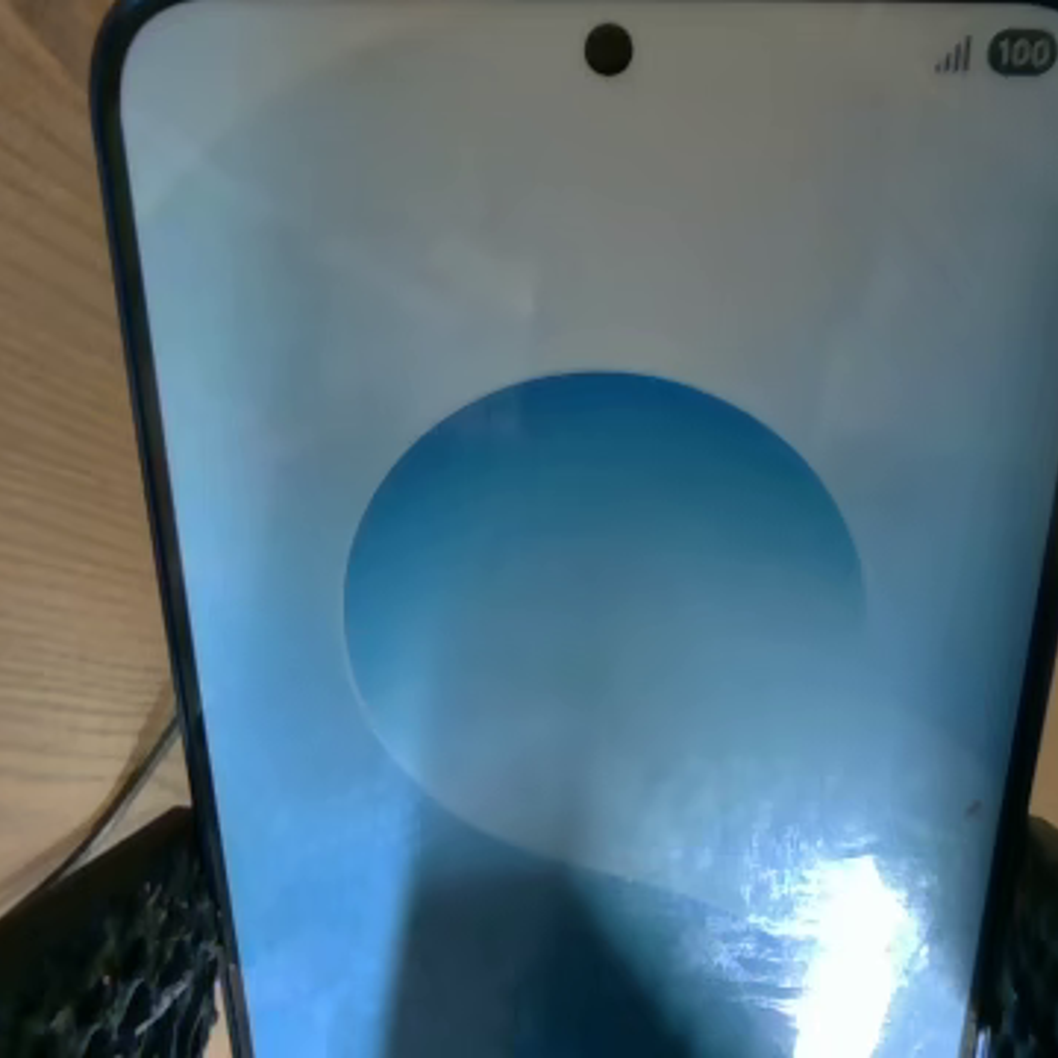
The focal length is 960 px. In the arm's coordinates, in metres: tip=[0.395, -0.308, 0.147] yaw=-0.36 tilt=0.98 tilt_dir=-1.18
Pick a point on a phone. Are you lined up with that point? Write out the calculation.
Phone: at (618, 283)
Where the gripper would land if lowered straight down: (605, 866)
Offset right in the image: about 0.026 m
Offset up in the image: about 0.044 m
Image right, in the arm's axes = (cos(yaw), sin(yaw)) = (cos(-0.36), sin(-0.36)) = (0.936, -0.352)
Image up, in the arm's axes = (-sin(yaw), cos(yaw)) = (0.352, 0.936)
Move = offset right * image right + offset up * image up = 0.026 * (0.936, -0.352) + 0.044 * (0.352, 0.936) = (0.040, 0.032) m
Target = tip + move = (0.395, -0.308) + (0.040, 0.032) = (0.435, -0.276) m
Length of the move = sqrt(0.040^2 + 0.032^2) = 0.051 m
Lined up (within 0.02 m)? 0.051 >= 0.02, so no
